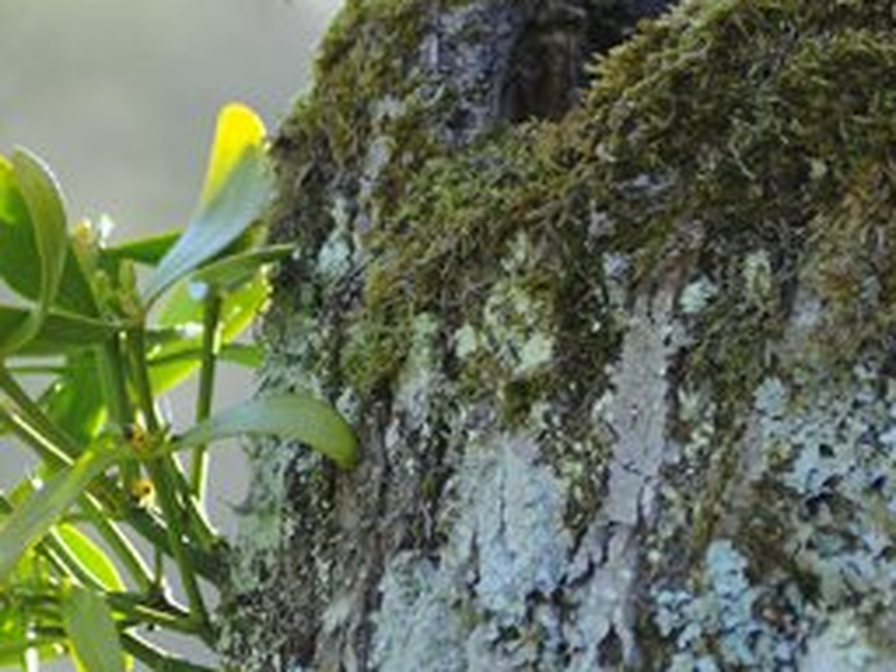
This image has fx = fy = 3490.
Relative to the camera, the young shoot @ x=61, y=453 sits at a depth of 52.6 centimeters.
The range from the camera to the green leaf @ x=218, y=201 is 51.0 centimeters.
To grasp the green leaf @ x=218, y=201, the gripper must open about 0.9 centimeters.
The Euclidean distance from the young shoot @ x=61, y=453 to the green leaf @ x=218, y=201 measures 4.7 centimeters.
